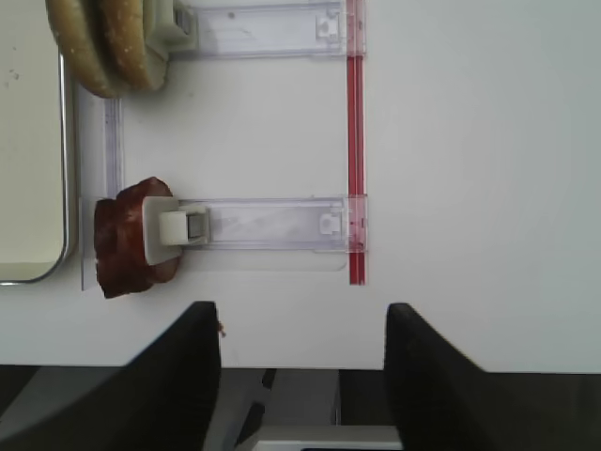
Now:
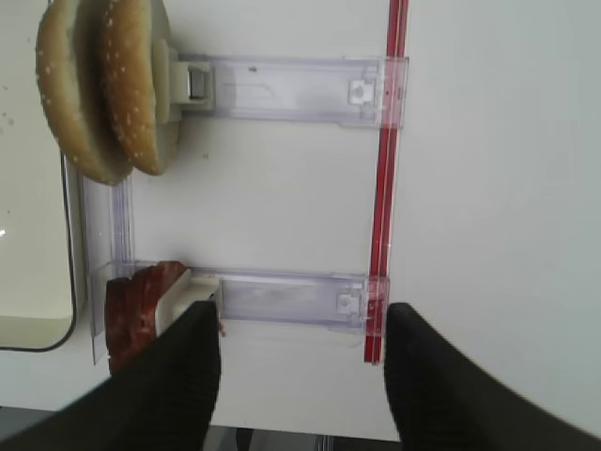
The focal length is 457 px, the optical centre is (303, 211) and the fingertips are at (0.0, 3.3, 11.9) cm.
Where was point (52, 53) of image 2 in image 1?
out of view
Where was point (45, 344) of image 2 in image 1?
[35, 275]
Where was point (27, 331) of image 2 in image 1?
[18, 268]
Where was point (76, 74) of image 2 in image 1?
out of view
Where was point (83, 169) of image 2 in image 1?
[77, 65]
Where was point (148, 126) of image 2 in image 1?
[136, 16]
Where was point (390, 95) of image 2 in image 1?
[352, 26]
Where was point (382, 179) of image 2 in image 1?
[352, 104]
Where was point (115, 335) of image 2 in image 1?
[103, 238]
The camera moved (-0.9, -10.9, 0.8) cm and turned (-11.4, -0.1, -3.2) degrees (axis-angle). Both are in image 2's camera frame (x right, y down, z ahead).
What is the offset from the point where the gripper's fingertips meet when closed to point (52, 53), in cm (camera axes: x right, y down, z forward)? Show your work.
In image 1: out of view, so can't triangulate
Depth ≈ 18.3 cm
Right of the camera ≈ -9.9 cm
Down from the camera ≈ -6.3 cm
Offset = (right, down, depth) - fingertips = (-9.9, -6.3, 18.3) - (0.0, 3.3, 11.9) = (-9.9, -9.6, 6.4) cm
Between the fingers? no
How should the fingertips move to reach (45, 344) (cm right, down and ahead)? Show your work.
In image 1: (35, 275)
Lens distortion: small
With the camera's turn undone = (35, 275) rotated by (11.4, 0.1, 3.2) degrees = (37, 169)
Parallax in y = 169 - 344 = -175 px
Pixels from centre = 169 - 211 = -42 px
Depth = (focal length · move down - pixels from centre · move ahead) / parallax = (457 · (-10.9) - (-42) · 0.8) / (-175) = (-4981.3 - (-33.6)) / (-175) = -4947.7 / (-175) = 28.3 cm
Right of the camera ≈ -15.8 cm
Down from the camera ≈ 8.1 cm
Offset = (right, down, depth) - fingertips = (-15.8, 8.1, 28.3) - (0.0, 3.3, 11.9) = (-15.8, 4.8, 16.4) cm
Between the fingers? no
